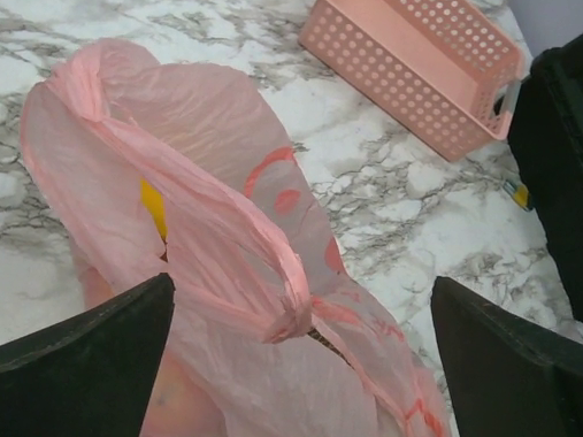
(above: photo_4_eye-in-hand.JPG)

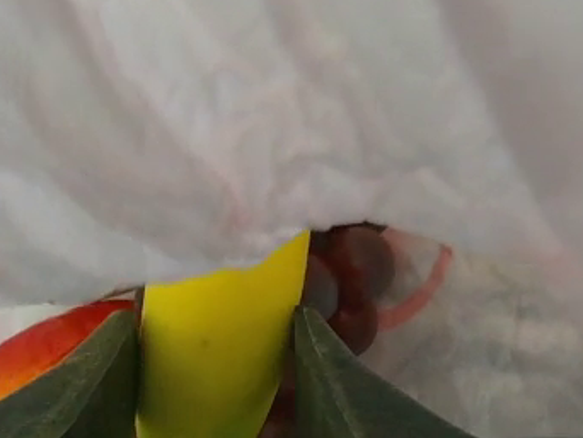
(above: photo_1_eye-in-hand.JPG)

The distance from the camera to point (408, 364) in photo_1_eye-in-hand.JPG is 21.2 centimeters.
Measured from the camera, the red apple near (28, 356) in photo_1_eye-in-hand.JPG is 22.0 centimeters away.
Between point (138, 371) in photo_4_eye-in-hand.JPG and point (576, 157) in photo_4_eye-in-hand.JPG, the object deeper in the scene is point (576, 157) in photo_4_eye-in-hand.JPG.
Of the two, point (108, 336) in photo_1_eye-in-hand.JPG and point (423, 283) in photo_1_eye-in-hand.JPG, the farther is point (423, 283) in photo_1_eye-in-hand.JPG.
